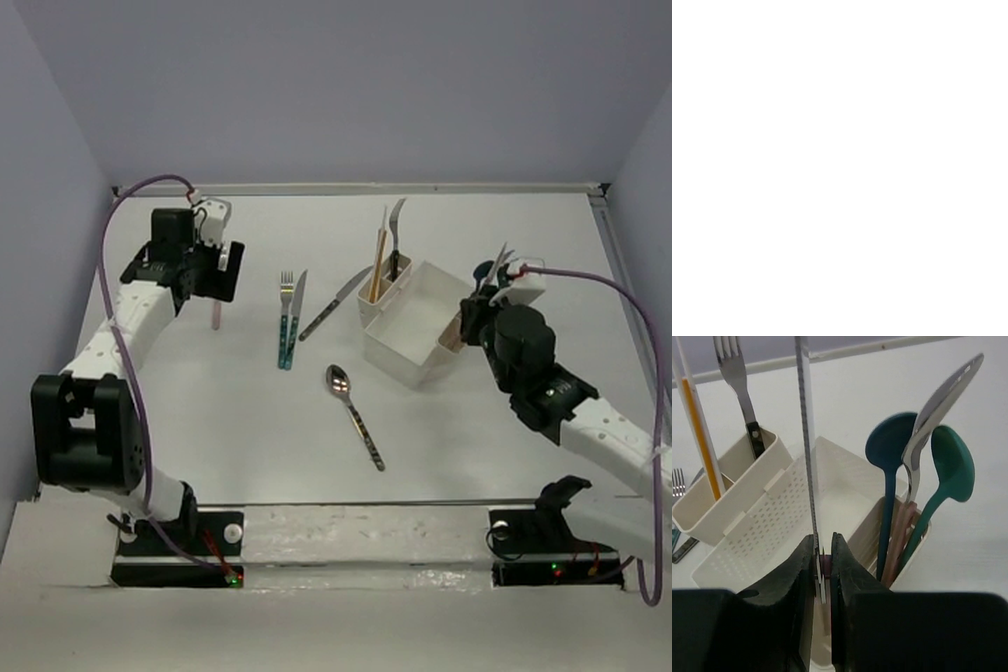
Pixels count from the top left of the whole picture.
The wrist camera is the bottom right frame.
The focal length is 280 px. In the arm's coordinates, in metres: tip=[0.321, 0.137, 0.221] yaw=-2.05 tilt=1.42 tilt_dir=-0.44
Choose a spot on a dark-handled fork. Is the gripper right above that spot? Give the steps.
Dark-handled fork: at (738, 378)
Where the gripper would land: (874, 608)
Error right in the picture ≈ -0.086 m
Error up in the picture ≈ 0.177 m
Picture right, in the arm's axes = (cos(yaw), sin(yaw)) = (cos(-2.05), sin(-2.05)) = (-0.461, -0.887)
Picture up, in the arm's axes = (-sin(yaw), cos(yaw)) = (0.887, -0.461)
Move = error right × picture right + error up × picture up = -0.086 × (-0.461, -0.887) + 0.177 × (0.887, -0.461) = (0.197, -0.005) m
New position = tip + move = (0.321, 0.137) + (0.197, -0.005) = (0.518, 0.132) m
Distance to move = √(0.197² + (-0.005)²) = 0.197 m
Lined up (within 0.02 m)? 0.197 ≥ 0.02, so no
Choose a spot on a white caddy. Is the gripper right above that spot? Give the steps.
White caddy: at (750, 528)
Where the gripper would land: (874, 608)
Error right in the picture ≈ -0.114 m
Error up in the picture ≈ 0.072 m
Picture right, in the arm's axes = (cos(yaw), sin(yaw)) = (cos(-2.05), sin(-2.05)) = (-0.461, -0.887)
Picture up, in the arm's axes = (-sin(yaw), cos(yaw)) = (0.887, -0.461)
Move = error right × picture right + error up × picture up = -0.114 × (-0.461, -0.887) + 0.072 × (0.887, -0.461) = (0.116, 0.068) m
New position = tip + move = (0.321, 0.137) + (0.116, 0.068) = (0.437, 0.205) m
Distance to move = √(0.116² + 0.068²) = 0.134 m
Lined up (within 0.02 m)? 0.134 ≥ 0.02, so no
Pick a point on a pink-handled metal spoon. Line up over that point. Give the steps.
Pink-handled metal spoon: at (938, 399)
Where the gripper would land: (874, 608)
Error right in the picture ≈ 0.066 m
Error up in the picture ≈ 0.047 m
Picture right, in the arm's axes = (cos(yaw), sin(yaw)) = (cos(-2.05), sin(-2.05)) = (-0.461, -0.887)
Picture up, in the arm's axes = (-sin(yaw), cos(yaw)) = (0.887, -0.461)
Move = error right × picture right + error up × picture up = 0.066 × (-0.461, -0.887) + 0.047 × (0.887, -0.461) = (0.011, -0.080) m
New position = tip + move = (0.321, 0.137) + (0.011, -0.080) = (0.332, 0.057) m
Distance to move = √(0.011² + (-0.080)²) = 0.081 m
Lined up to begin with (within 0.02 m)? 0.081 ≥ 0.02, so no
